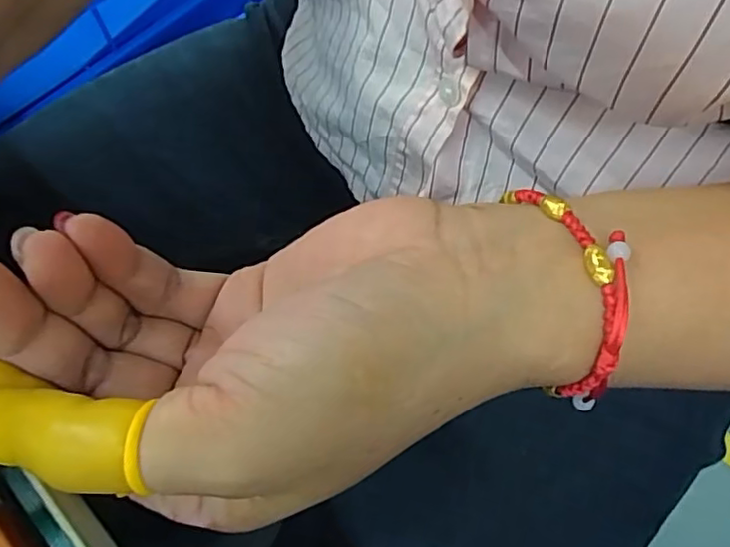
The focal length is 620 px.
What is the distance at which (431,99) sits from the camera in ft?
0.94

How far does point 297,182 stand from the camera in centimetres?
43.3

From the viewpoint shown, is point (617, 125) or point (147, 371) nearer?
point (147, 371)

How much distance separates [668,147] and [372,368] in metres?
0.18

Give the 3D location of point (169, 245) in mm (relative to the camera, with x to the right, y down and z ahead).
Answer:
(-142, -20, 457)

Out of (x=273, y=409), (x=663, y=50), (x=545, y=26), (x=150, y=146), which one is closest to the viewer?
(x=273, y=409)

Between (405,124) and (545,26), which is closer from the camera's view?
(545,26)

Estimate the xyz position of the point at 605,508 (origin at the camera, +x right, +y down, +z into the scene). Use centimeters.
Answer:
(11.9, 11.6, 29.4)

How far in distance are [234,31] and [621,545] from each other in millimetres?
410

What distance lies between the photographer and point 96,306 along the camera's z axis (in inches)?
6.72

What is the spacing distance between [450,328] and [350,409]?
2.9 centimetres

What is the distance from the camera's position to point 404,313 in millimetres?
135

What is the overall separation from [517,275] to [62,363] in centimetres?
11.9

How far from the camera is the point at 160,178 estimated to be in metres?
0.45

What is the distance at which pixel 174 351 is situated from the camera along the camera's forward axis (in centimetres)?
18.5

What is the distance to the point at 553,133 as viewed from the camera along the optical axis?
0.850 feet

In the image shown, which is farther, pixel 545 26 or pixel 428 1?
pixel 428 1

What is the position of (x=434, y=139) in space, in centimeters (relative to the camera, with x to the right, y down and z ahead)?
(3.3, -6.2, 28.9)

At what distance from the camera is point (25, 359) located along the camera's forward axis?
0.16 metres

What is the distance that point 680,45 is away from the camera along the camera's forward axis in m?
0.16

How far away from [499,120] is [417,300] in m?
0.16

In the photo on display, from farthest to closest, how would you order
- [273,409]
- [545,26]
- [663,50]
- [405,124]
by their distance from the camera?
[405,124] > [545,26] > [663,50] > [273,409]

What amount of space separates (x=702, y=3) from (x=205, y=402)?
151 mm
